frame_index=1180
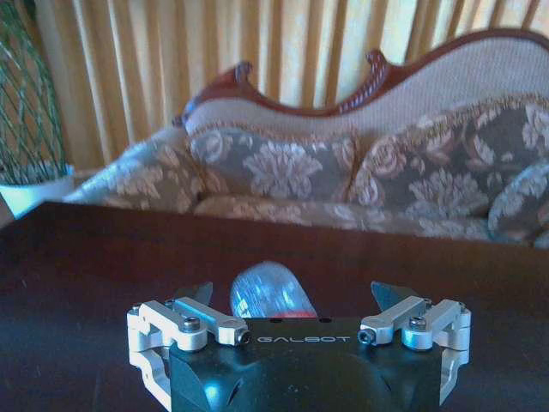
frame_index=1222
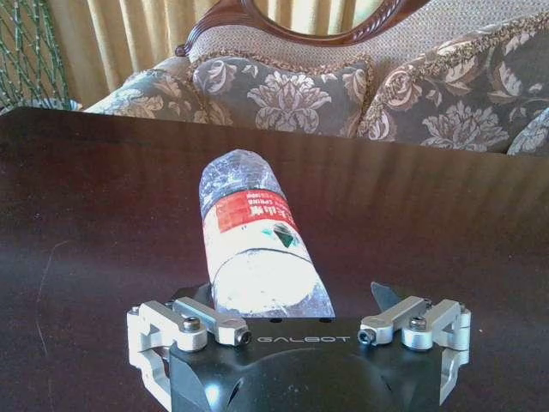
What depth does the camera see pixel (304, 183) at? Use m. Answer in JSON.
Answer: {"answer_m": 0.34}
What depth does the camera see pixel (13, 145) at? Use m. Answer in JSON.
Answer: {"answer_m": 0.39}
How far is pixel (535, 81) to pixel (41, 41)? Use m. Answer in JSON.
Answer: {"answer_m": 2.02}
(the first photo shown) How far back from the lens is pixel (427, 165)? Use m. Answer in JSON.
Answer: {"answer_m": 1.30}
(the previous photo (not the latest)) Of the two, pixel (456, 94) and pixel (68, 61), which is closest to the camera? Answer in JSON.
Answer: {"answer": "pixel (456, 94)"}
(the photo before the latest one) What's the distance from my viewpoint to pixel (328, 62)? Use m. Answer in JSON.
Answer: {"answer_m": 1.93}
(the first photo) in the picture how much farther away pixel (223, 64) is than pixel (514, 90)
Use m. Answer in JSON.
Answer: {"answer_m": 0.68}
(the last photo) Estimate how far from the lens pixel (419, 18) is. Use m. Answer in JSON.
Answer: {"answer_m": 1.32}
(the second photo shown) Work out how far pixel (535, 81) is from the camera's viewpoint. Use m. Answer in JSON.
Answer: {"answer_m": 1.13}
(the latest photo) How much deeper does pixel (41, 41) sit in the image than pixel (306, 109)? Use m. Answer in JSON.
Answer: {"answer_m": 0.24}
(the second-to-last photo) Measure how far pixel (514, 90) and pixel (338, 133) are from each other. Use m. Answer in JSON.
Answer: {"answer_m": 0.69}
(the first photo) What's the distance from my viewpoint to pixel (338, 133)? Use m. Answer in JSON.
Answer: {"answer_m": 1.41}
